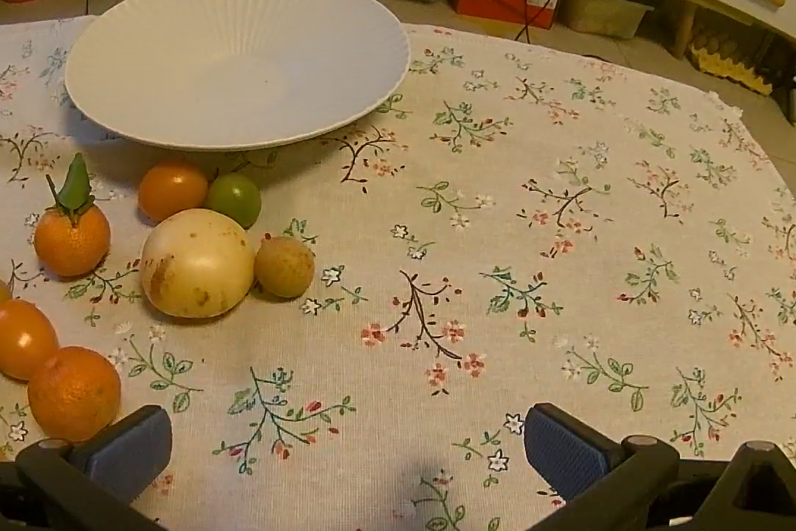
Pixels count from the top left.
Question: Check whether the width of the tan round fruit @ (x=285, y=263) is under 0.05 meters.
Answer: yes

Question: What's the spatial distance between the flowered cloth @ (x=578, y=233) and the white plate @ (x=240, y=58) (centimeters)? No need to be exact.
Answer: 25 centimeters

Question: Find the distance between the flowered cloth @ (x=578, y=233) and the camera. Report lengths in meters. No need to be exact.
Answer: 0.28 meters

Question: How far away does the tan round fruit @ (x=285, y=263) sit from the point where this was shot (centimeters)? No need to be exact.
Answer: 23 centimeters

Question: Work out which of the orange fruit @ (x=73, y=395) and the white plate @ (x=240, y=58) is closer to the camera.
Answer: the orange fruit

